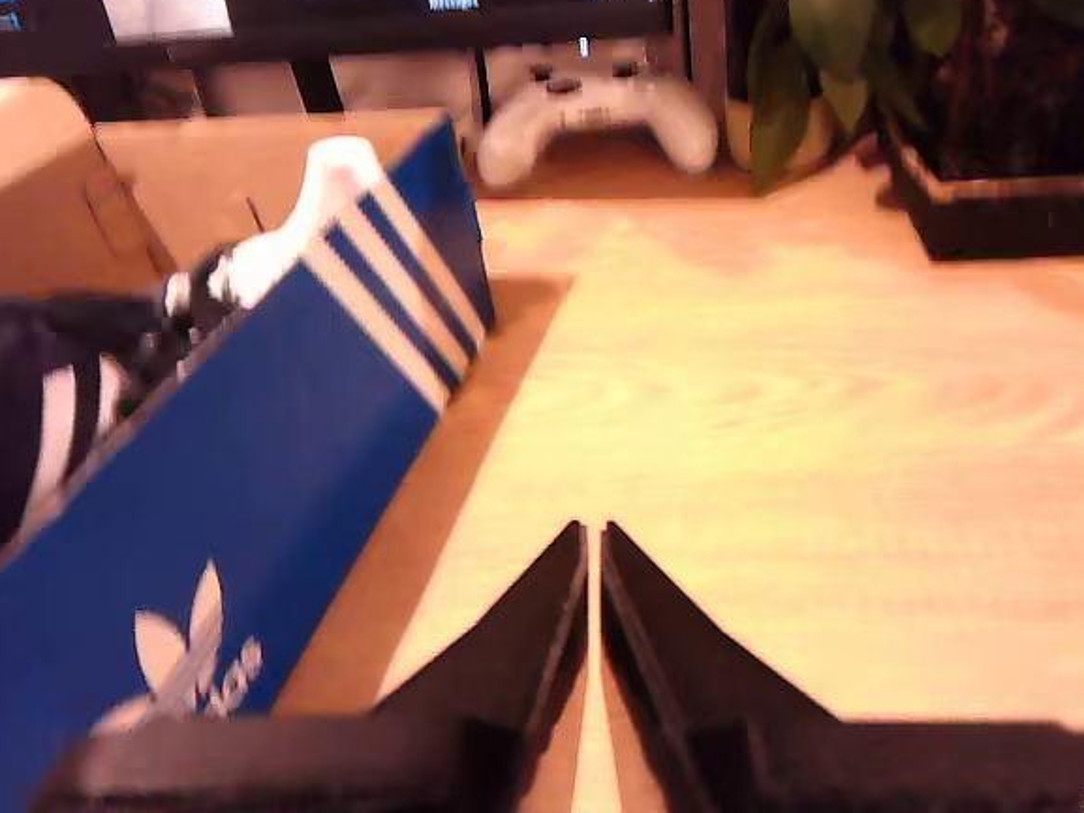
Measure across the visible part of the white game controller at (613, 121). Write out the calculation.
Actual span ≈ 15.0 cm
Endpoints: (485, 131), (711, 115)
Span in pixels = √((711 − 485)² + (131 − 115)²) = 227 px
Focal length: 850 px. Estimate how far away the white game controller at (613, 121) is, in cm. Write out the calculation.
Distance = focal length × actual span ÷ span in pixels = 850 × 15.0 ÷ 227 = 56.2 cm
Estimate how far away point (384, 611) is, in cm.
29.7
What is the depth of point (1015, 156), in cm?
46.3
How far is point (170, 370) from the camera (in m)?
0.290
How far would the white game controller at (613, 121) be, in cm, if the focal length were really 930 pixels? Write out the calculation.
Distance = focal length × actual span ÷ span in pixels = 930 × 15.0 ÷ 227 = 61.5 cm
